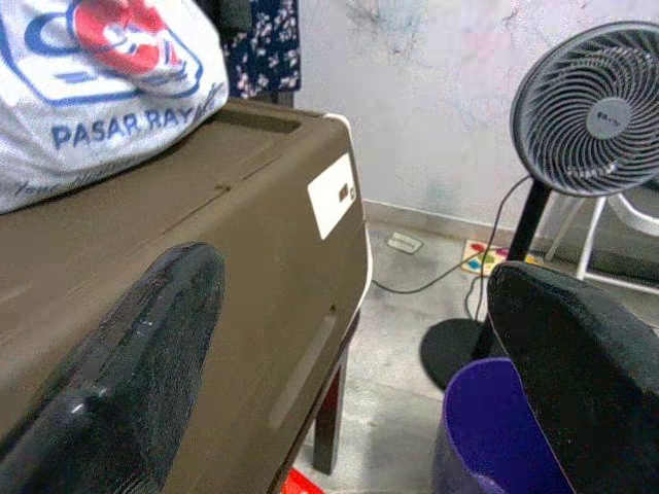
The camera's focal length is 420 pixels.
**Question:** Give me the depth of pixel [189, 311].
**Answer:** That's 7.9 cm.

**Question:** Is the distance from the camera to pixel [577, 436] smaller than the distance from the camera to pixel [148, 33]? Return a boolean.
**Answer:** true

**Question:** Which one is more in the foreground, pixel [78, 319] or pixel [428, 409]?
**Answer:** Pixel [78, 319] is nearer the lens.

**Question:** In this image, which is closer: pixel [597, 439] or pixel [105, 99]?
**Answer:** That would be pixel [597, 439].

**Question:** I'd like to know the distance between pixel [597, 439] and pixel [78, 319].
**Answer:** Approximately 17.8 cm.

